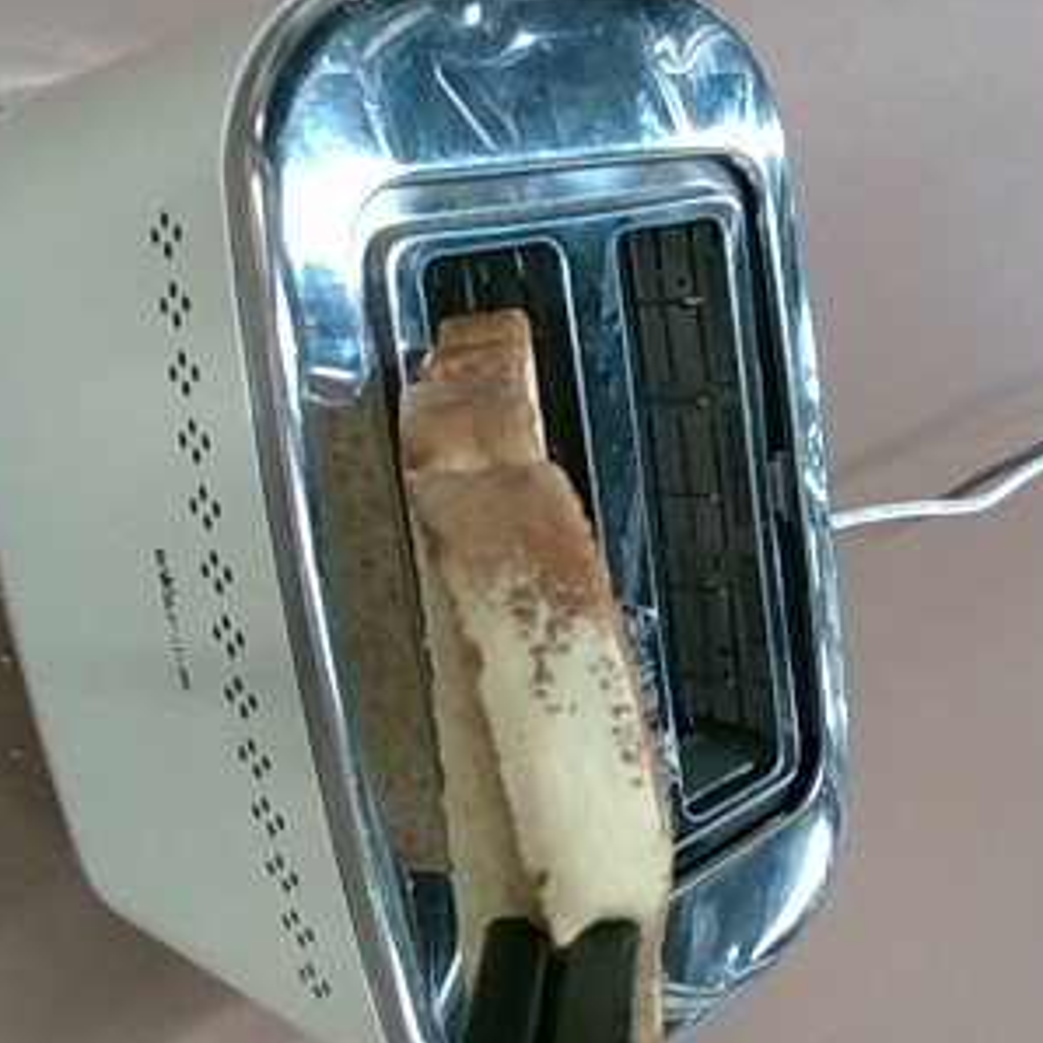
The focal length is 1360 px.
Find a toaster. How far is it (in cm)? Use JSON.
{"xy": [208, 246], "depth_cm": 23.7}
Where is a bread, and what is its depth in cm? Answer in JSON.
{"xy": [558, 834], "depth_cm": 15.1}
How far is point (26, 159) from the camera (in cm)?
29.9
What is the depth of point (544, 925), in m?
0.15
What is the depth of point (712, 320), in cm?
32.0
